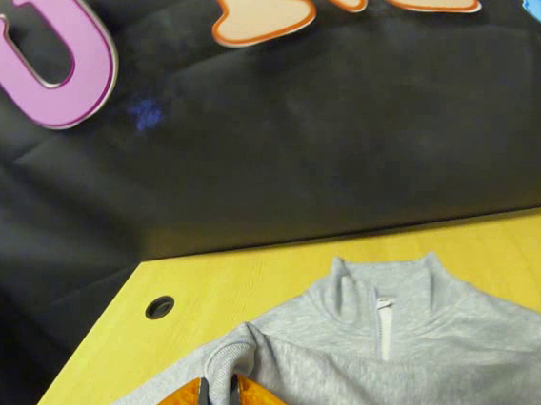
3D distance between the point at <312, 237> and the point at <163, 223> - 24.6 centimetres
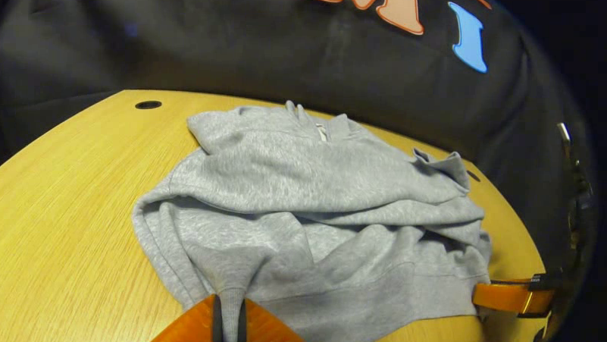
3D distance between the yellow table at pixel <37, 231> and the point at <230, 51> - 50.5 centimetres
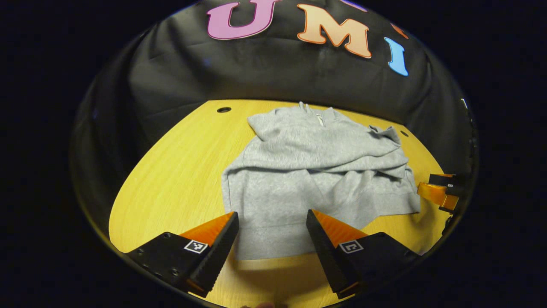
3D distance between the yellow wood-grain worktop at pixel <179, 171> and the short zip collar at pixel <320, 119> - 39.0 centimetres
